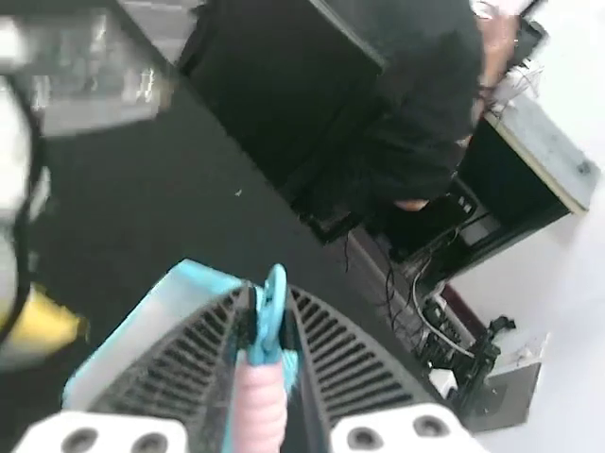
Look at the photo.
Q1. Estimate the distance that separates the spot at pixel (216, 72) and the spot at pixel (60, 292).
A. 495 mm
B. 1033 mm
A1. A. 495 mm

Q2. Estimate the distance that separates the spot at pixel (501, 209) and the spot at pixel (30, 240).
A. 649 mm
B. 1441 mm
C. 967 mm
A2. B. 1441 mm

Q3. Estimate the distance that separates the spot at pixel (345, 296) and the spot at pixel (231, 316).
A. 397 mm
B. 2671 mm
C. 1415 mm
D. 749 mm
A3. A. 397 mm

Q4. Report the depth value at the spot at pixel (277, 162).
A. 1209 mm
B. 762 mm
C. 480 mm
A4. B. 762 mm

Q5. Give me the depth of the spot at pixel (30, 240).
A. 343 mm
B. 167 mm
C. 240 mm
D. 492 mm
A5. A. 343 mm

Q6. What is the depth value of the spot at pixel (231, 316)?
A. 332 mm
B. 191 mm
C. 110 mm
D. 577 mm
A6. C. 110 mm

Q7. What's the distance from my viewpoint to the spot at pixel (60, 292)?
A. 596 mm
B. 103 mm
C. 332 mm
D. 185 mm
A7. C. 332 mm

